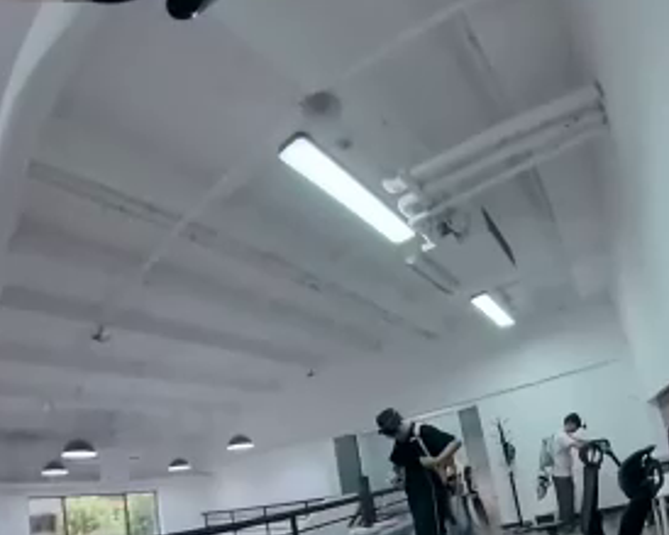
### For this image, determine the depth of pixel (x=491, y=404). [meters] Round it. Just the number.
5.2

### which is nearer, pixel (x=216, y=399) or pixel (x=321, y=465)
pixel (x=321, y=465)

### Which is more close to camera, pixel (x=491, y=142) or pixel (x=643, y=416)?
pixel (x=491, y=142)

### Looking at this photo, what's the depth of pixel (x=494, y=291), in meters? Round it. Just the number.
4.1

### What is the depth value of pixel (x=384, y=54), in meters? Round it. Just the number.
1.9

